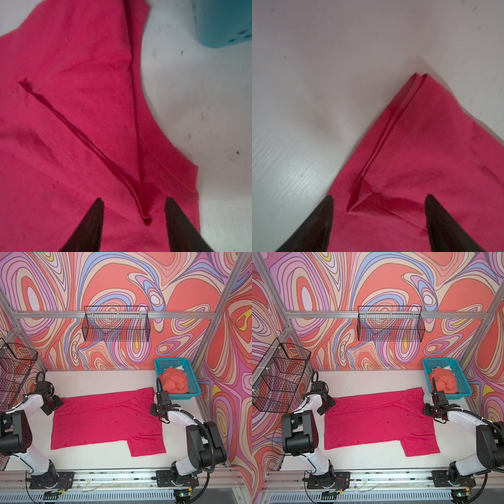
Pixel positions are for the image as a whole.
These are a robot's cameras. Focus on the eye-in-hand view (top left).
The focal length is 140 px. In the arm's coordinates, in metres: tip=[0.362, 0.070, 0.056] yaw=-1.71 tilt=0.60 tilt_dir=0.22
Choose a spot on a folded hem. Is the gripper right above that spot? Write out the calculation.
Folded hem: pixel (143, 215)
Going straight down, the gripper lands at: (142, 185)
Offset right in the image ~ 0.001 m
Offset up in the image ~ -0.026 m
Image right, in the arm's axes = (cos(yaw), sin(yaw)) = (cos(-1.71), sin(-1.71)) = (-0.139, -0.990)
Image up, in the arm's axes = (-sin(yaw), cos(yaw)) = (0.990, -0.139)
Move = offset right * image right + offset up * image up = 0.001 * (-0.139, -0.990) + (-0.026) * (0.990, -0.139) = (-0.026, 0.003) m
New position = tip + move = (0.362, 0.070) + (-0.026, 0.003) = (0.336, 0.073) m
Length of the move = sqrt((-0.026)**2 + 0.003**2) = 0.026 m
Lined up (within 0.02 m)? 0.026 >= 0.02, so no
